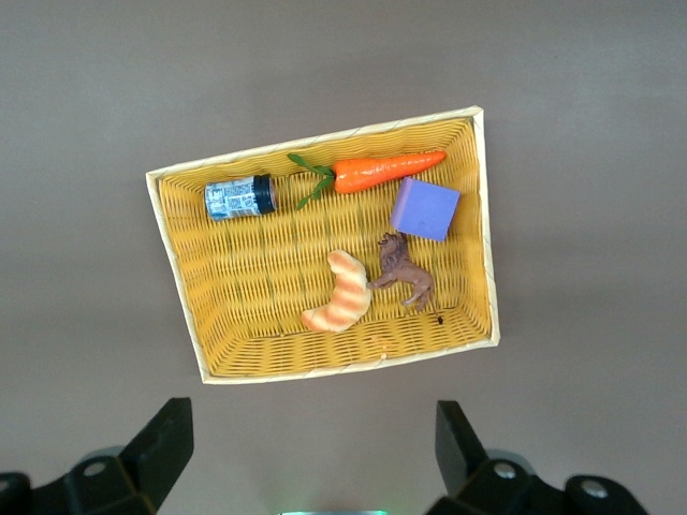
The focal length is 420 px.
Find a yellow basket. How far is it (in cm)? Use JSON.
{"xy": [249, 273], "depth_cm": 56.6}
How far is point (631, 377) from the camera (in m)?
0.602
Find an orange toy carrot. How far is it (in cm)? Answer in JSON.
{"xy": [351, 176], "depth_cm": 50.0}
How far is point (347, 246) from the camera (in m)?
0.556
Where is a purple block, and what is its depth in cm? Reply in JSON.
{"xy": [425, 206], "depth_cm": 48.2}
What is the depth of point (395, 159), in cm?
50.9
